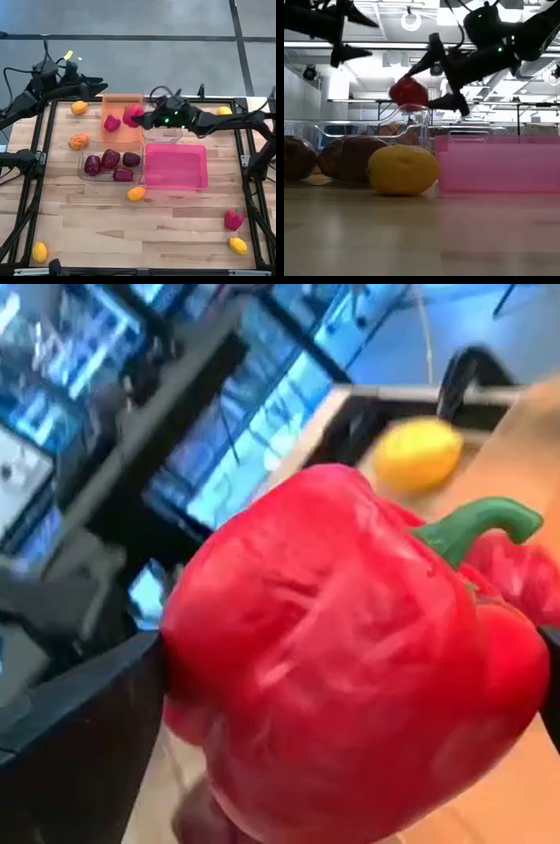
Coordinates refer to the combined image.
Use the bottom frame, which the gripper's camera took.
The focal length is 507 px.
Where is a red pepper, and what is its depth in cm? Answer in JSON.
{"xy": [347, 679], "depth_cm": 8.5}
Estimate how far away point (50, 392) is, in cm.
279.2
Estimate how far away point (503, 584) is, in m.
0.26
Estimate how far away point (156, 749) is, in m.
0.53
